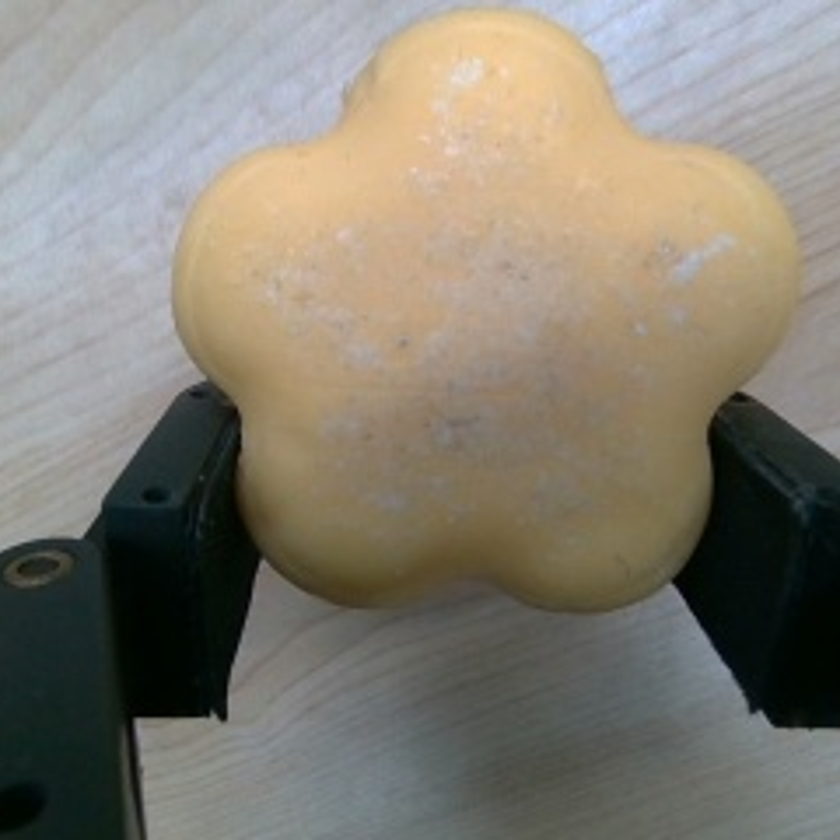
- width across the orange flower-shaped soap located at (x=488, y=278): 6.2 cm
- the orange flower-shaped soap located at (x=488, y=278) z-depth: 7.5 cm
